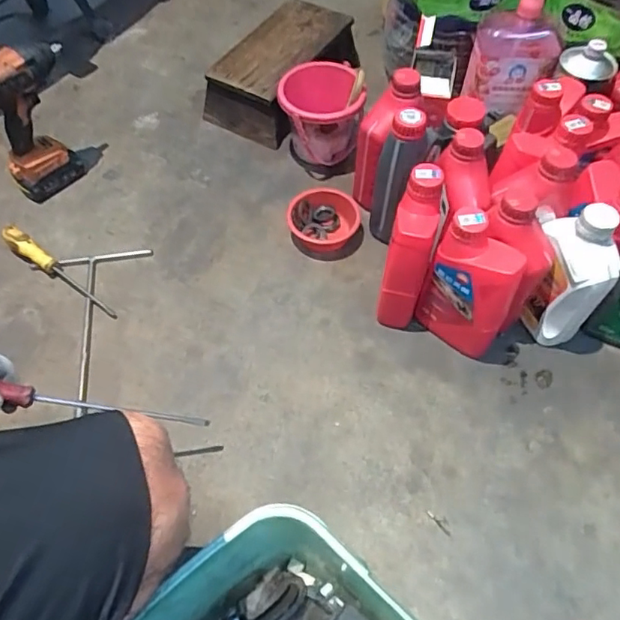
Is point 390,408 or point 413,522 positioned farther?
point 390,408

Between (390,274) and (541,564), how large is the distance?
0.390 m

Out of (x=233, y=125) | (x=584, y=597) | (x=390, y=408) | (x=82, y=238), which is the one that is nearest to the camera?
(x=584, y=597)

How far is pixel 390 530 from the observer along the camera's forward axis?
671mm

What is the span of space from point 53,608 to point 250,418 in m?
0.426

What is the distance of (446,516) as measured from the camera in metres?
0.678

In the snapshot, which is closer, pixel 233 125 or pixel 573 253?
pixel 573 253

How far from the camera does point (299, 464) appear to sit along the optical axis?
71.5 cm

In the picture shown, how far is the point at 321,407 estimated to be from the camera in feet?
2.489

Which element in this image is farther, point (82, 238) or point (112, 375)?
point (82, 238)

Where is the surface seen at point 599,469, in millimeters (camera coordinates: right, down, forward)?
(375, 207, 721)

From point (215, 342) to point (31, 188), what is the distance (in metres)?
0.459

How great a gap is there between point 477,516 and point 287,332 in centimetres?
35.8

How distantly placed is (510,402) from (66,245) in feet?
2.458

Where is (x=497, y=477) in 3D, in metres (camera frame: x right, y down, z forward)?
(0.240, 0.215, 0.706)

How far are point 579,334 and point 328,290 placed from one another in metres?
0.378

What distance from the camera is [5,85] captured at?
0.798 metres

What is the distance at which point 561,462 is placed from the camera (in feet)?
2.377

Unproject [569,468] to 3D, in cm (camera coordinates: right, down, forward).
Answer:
(33.8, 20.6, 72.2)

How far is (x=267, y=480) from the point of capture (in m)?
0.705

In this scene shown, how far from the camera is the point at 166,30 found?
4.192ft

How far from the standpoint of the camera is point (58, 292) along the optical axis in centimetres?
85.0

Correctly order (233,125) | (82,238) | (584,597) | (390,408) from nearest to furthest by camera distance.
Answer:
(584,597) < (390,408) < (82,238) < (233,125)
